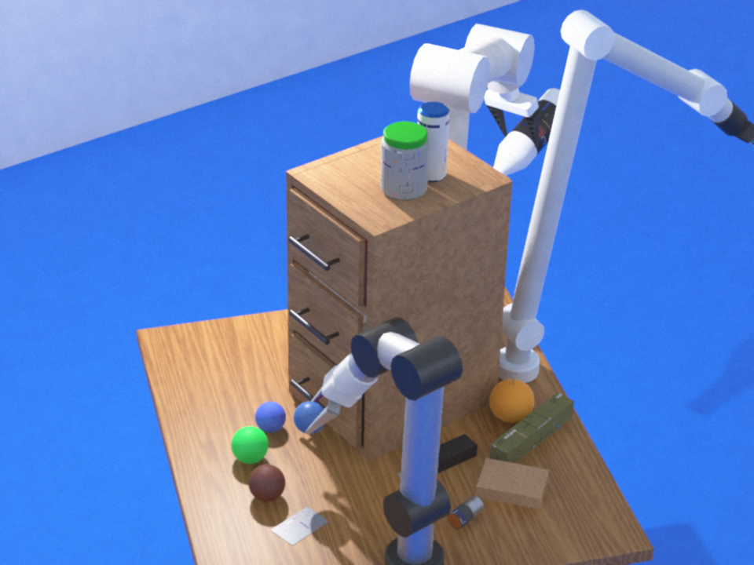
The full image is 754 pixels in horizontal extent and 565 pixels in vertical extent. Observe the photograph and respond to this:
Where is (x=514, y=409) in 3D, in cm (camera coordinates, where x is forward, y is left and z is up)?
(325.1, -25.2, -23.2)

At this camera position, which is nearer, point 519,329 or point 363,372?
point 363,372

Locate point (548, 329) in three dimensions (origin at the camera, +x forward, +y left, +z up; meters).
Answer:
(4.674, -0.451, -0.123)

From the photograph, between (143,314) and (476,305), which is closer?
(476,305)

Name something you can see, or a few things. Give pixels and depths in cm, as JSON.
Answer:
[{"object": "can", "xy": [436, 137], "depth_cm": 301.2}, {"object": "box", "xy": [512, 483], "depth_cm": 311.5}]

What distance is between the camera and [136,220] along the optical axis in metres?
5.075

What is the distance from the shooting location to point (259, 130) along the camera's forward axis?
217.02 inches

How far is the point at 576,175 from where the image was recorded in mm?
5326

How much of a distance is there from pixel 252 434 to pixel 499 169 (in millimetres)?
959

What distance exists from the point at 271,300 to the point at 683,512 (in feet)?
4.223

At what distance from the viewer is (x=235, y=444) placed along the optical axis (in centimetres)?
315.5

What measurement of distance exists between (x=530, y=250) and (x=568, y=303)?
5.033 feet

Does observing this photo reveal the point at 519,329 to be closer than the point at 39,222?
Yes

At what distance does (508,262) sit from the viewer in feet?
16.179

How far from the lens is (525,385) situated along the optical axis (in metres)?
3.274

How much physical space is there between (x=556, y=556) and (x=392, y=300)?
0.514 meters

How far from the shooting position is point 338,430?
322.9cm

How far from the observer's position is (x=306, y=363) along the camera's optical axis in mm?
3241
